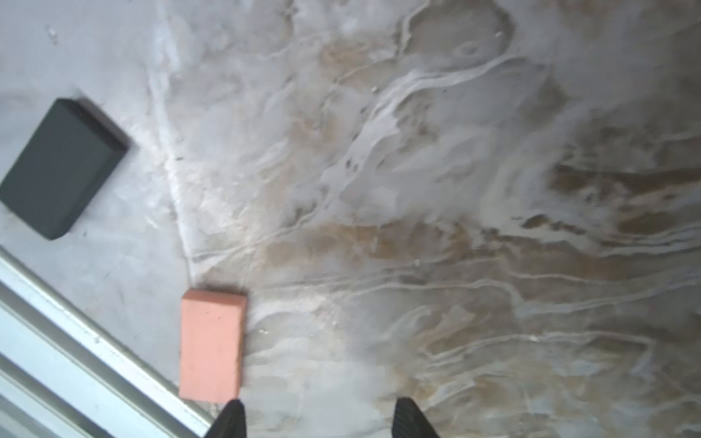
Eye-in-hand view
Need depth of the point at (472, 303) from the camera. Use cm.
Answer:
Roughly 14.5 centimeters
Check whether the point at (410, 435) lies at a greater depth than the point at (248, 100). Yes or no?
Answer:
No
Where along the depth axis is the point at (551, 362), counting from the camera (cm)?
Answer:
Roughly 15.5 centimeters
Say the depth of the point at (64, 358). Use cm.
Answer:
Roughly 13.9 centimeters
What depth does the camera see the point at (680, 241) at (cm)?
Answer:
Roughly 14.5 centimeters
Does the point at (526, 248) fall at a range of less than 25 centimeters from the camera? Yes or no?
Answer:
Yes
